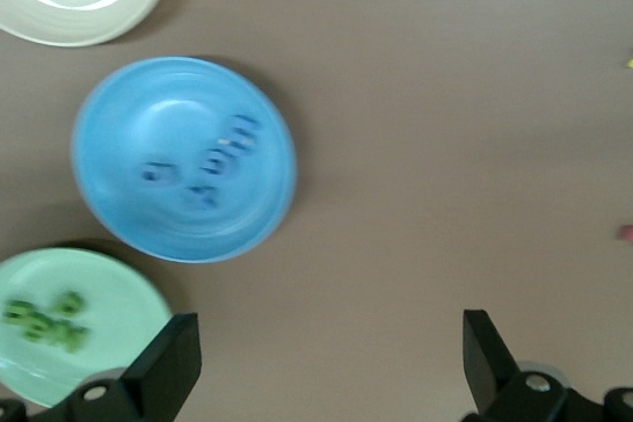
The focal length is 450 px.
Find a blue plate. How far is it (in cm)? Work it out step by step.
Position in the image: (184, 160)
Edge pixels: (72, 159), (295, 159)
Span in the image = 295 - 72 = 223 px
True span ≈ 20.4 cm
Distance from the camera = focal length × true span / span in the image = 450 × 20.4 / 223 = 41.2 cm
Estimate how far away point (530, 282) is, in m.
0.489
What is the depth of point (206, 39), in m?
0.407
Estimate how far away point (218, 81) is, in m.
0.407
